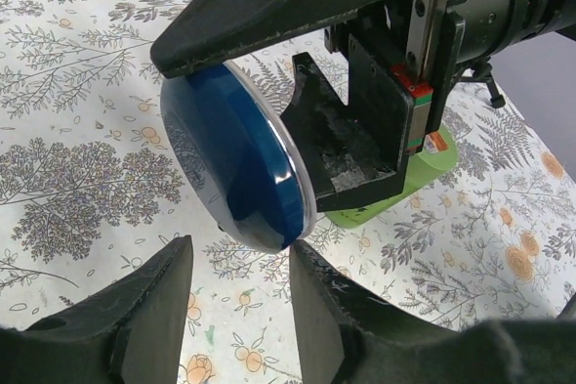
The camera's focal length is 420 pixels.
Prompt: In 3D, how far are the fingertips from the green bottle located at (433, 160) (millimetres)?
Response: 191 millimetres

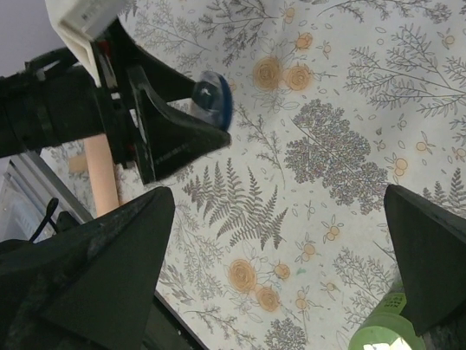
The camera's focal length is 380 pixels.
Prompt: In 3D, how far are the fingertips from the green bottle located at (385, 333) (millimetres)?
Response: 163 millimetres

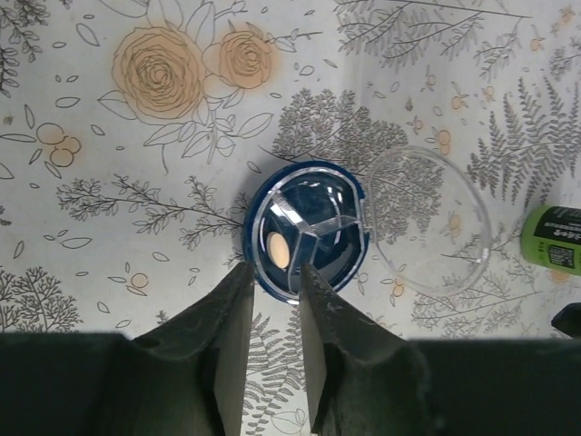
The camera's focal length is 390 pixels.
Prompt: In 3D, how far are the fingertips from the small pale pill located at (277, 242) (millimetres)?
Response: 48 millimetres

